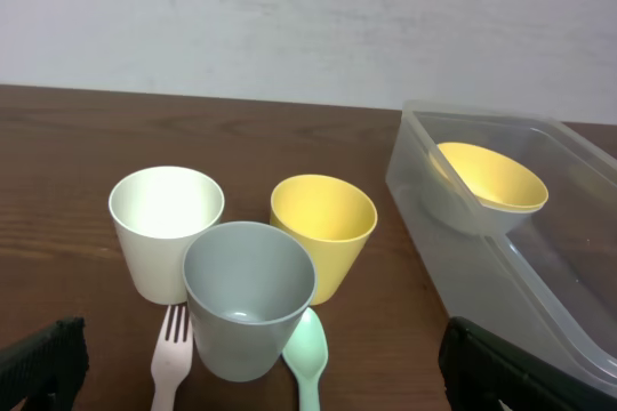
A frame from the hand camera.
To line the hand up with the fork at <173, 349>, how far left or right, and how far up or down?
A. left by 0.058 meters / down by 0.126 meters
B. right by 0.058 meters / up by 0.126 meters
C. right by 0.058 meters / down by 0.126 meters
D. left by 0.058 meters / up by 0.126 meters
A. left by 0.058 meters / down by 0.126 meters
to reach the container at <526, 277> do the jaws go right?
A. Yes
B. No
A. Yes
how far till the fingertips are even with the fork at <173, 349>
A. 0.217 meters
B. 0.112 meters
C. 0.420 meters
D. 0.058 meters
B. 0.112 meters
I need the approach-axis distance from the fingertips to the container at <526, 277>.
A. 0.105 meters
B. 0.036 meters
C. 0.021 meters
D. 0.061 meters
A. 0.105 meters
